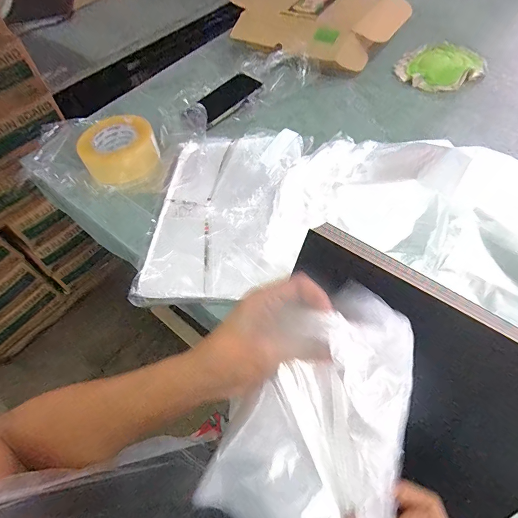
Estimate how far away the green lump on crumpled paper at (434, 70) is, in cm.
72.8
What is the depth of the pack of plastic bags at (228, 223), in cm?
53.1
